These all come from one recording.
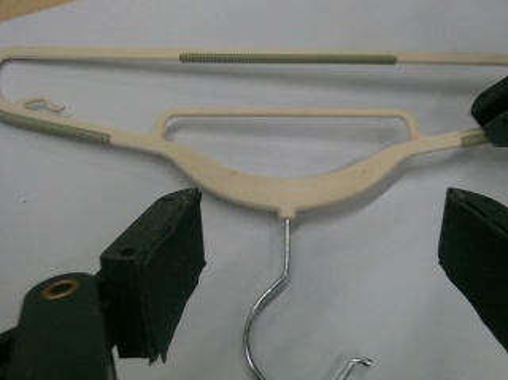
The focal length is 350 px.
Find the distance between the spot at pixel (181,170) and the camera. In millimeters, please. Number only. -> 197
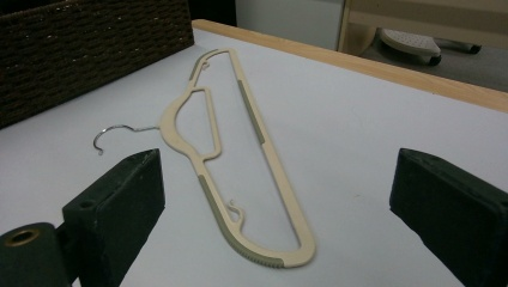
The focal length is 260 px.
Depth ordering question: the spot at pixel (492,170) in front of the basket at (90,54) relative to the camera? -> yes
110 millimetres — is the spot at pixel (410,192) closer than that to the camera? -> yes
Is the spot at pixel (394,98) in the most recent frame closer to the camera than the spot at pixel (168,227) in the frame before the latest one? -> no
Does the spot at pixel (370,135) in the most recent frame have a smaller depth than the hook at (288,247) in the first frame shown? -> no
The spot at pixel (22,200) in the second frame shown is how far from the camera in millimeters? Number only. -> 261
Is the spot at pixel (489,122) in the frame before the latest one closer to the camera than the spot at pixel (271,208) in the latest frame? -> yes
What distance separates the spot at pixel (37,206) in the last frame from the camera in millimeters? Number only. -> 255
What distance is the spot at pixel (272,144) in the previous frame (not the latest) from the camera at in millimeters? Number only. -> 213
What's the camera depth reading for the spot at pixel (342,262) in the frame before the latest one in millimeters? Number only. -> 169
